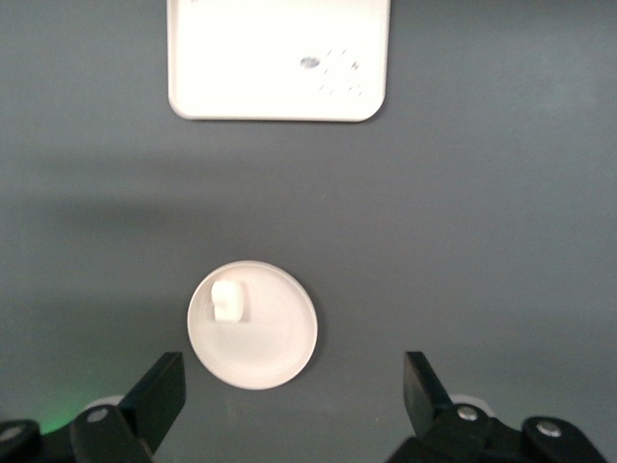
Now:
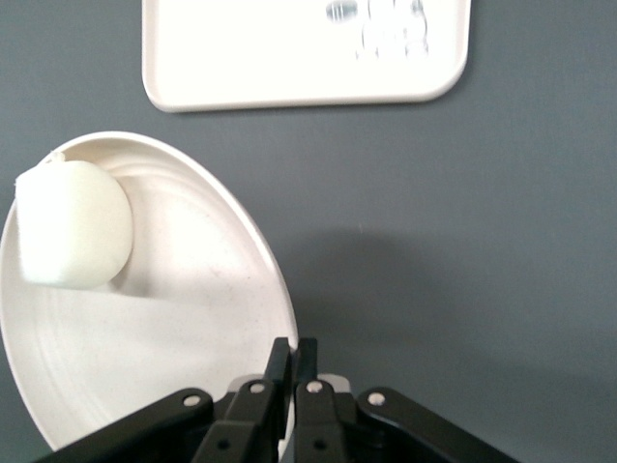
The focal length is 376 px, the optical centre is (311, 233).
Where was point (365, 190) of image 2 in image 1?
[325, 174]
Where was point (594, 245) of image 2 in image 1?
[447, 203]
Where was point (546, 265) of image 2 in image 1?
[424, 215]
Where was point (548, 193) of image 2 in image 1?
[425, 176]
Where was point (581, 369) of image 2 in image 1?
[441, 270]
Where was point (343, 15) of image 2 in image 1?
[311, 65]
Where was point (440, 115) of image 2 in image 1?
[368, 130]
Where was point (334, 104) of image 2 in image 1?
[305, 120]
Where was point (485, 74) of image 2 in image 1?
[393, 108]
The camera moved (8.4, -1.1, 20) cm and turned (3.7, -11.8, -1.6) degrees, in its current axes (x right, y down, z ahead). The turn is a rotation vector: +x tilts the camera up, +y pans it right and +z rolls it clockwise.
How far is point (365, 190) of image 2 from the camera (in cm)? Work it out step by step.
Same point in image 1: (325, 174)
Lens distortion: small
With the camera's turn undone = (325, 174) rotated by (-3.7, 11.8, 1.6) degrees = (405, 199)
Shift in x = 405 - 365 = 40 px
Pixels from centre = 405 - 311 = 94 px
Depth = (focal length * move right - pixels from centre * move ahead) / shift = (376 * 8.4 - 94 * 20) / 40 = (3158.4 - 1880) / 40 = 1278.4 / 40 = 32.0 cm
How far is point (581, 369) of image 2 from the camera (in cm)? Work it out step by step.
Same point in image 1: (441, 270)
Lens distortion: small
With the camera's turn undone = (441, 270) rotated by (-3.7, 11.8, 1.6) degrees = (536, 305)
Shift in y = 305 - 369 = -64 px
Pixels from centre = 305 - 233 = 72 px
Depth = (focal length * move down - pixels from centre * move ahead) / shift = (376 * (-1.1) - 72 * 20) / (-64) = (-413.6 - 1440) / (-64) = -1853.6 / (-64) = 29.0 cm
